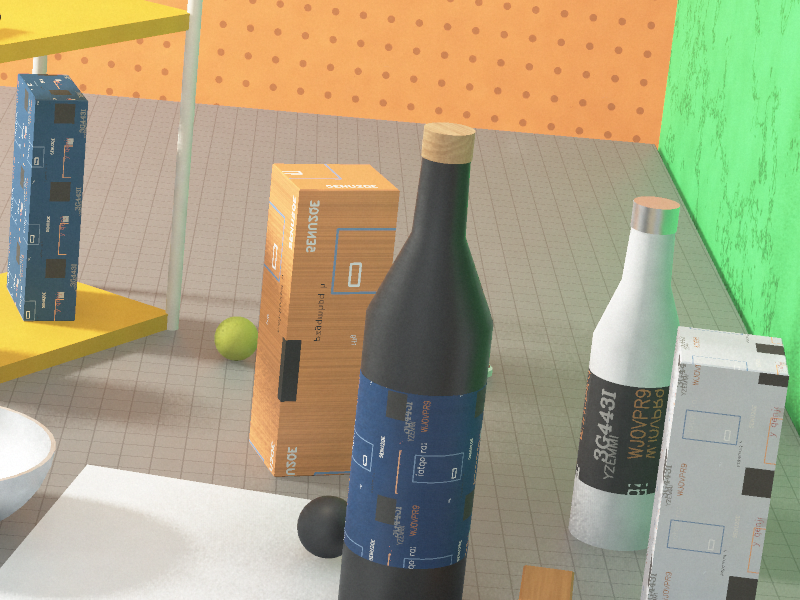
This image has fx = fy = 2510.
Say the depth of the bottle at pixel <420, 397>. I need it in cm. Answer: 146
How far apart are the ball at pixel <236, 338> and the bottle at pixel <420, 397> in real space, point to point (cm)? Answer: 48
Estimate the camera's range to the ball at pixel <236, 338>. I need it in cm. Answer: 192
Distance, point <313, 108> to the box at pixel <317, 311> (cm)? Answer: 223
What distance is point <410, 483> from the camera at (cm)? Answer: 148
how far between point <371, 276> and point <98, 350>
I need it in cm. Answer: 32
